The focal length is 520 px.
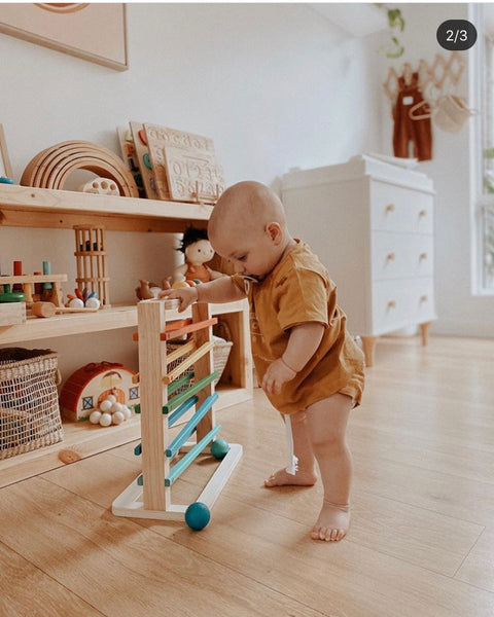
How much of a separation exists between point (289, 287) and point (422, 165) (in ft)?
8.19

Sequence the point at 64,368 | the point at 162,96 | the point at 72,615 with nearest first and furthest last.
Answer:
the point at 72,615, the point at 64,368, the point at 162,96

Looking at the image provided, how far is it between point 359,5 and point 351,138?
62 centimetres

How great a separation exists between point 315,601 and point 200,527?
255 mm

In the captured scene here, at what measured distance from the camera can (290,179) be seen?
2297mm

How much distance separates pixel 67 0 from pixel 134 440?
124 centimetres

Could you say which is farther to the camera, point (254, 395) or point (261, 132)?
point (261, 132)

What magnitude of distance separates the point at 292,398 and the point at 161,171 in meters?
0.92

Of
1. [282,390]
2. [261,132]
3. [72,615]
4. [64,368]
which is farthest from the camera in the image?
[261,132]

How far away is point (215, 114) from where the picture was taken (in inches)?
77.2

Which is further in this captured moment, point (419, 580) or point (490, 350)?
point (490, 350)

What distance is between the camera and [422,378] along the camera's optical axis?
6.31ft

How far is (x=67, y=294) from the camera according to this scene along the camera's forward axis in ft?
4.69

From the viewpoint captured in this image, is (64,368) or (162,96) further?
(162,96)

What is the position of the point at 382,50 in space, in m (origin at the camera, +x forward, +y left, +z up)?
(3.04, -0.79, 1.51)

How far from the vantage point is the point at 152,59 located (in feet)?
5.69

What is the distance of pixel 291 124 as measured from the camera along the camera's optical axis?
2.36 metres

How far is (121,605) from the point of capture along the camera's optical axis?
0.68 m

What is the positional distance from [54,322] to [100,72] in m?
0.87

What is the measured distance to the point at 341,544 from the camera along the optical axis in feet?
2.70

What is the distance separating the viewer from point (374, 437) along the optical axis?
1306mm

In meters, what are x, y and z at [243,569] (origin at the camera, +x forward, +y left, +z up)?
(0.76, 0.01, -0.38)

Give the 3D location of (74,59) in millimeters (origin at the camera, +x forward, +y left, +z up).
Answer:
(1517, 503, 729)
